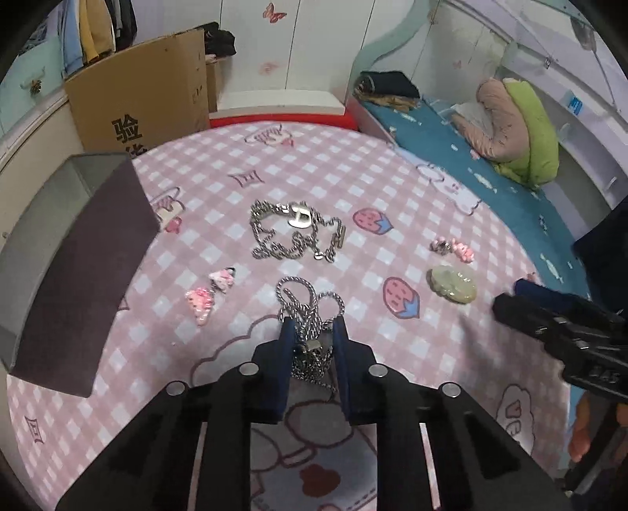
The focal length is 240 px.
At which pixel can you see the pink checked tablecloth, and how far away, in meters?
(353, 168), 0.222 meters

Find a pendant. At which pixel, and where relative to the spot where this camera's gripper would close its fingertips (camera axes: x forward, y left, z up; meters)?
[301, 223], offset (0.044, 0.010, 0.064)

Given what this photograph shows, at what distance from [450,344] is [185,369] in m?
0.165

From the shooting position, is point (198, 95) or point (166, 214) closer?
point (166, 214)

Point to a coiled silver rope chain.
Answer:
(308,304)

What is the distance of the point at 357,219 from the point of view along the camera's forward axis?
18.5 centimetres

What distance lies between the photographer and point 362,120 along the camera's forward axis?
1.129 metres

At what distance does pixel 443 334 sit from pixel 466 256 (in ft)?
0.260

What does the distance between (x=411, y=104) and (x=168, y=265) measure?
4.812 ft

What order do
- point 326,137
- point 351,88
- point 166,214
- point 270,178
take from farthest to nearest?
1. point 351,88
2. point 326,137
3. point 270,178
4. point 166,214

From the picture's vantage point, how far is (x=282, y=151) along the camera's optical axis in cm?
22.4

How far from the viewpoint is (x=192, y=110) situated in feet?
1.919

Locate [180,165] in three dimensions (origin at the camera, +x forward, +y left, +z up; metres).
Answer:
(0.198, 0.133, 0.096)

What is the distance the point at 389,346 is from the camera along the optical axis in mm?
134

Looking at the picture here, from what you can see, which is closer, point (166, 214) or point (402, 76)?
point (166, 214)

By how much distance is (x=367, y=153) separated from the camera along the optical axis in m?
0.243

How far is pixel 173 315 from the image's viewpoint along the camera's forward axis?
0.125 m

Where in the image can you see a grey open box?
(59, 251)

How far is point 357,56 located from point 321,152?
53.53 inches

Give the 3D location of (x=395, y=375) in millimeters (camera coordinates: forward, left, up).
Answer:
(75, -28, -39)

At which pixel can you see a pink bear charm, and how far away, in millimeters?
(455, 247), 183 millimeters

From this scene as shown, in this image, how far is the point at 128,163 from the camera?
103 mm
